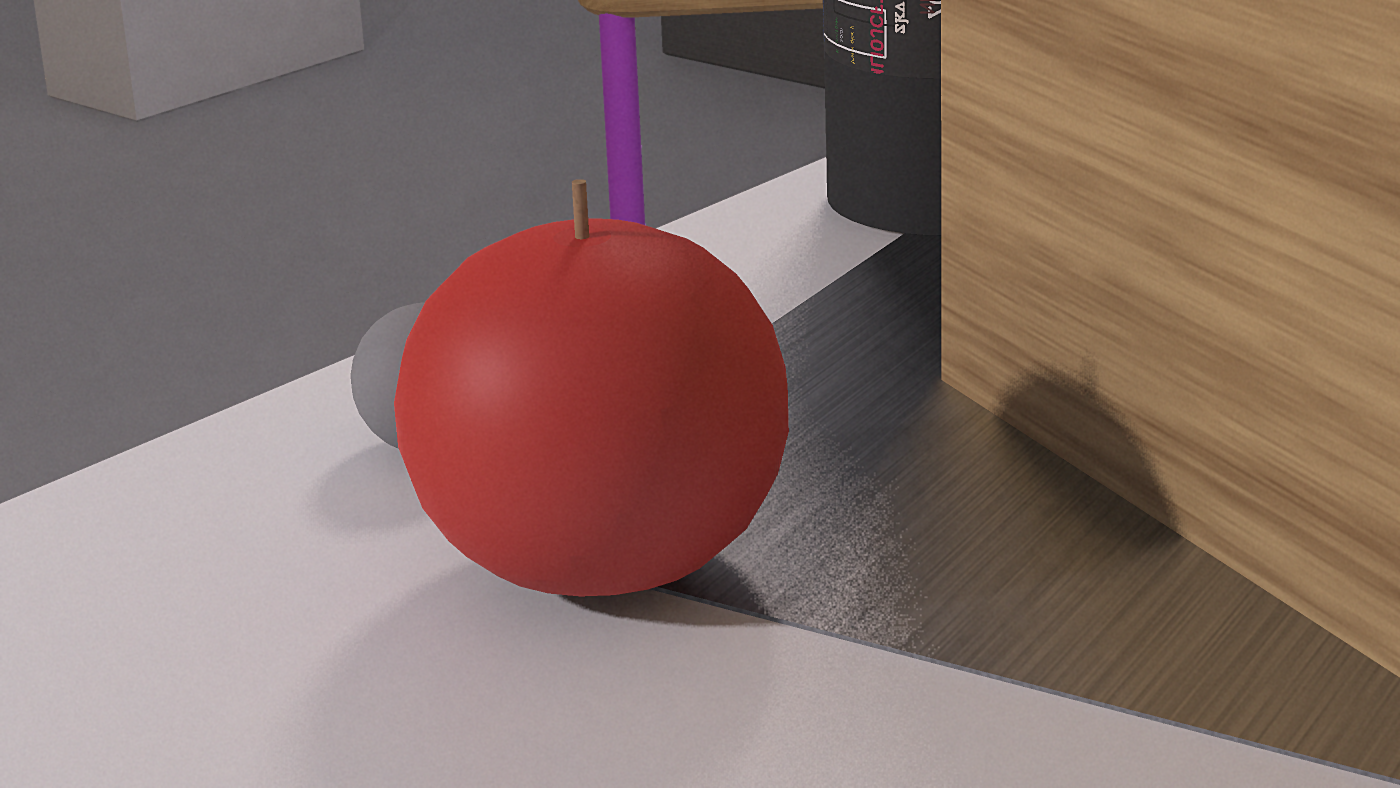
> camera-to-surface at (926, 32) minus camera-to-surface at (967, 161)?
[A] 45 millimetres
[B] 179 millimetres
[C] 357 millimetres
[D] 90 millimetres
[D]
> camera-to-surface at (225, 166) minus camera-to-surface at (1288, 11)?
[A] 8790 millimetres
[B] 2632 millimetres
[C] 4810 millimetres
[B]
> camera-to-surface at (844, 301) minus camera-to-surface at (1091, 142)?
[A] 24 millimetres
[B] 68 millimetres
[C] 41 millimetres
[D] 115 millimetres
[D]
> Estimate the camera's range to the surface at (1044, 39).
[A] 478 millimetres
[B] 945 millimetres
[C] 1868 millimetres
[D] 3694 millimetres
[A]
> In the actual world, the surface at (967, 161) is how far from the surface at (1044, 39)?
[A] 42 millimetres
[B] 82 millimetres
[A]
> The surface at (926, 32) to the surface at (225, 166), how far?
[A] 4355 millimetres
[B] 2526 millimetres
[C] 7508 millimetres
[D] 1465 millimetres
[B]
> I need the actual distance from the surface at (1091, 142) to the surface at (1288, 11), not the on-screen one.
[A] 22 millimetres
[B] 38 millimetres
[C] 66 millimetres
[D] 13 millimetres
[C]
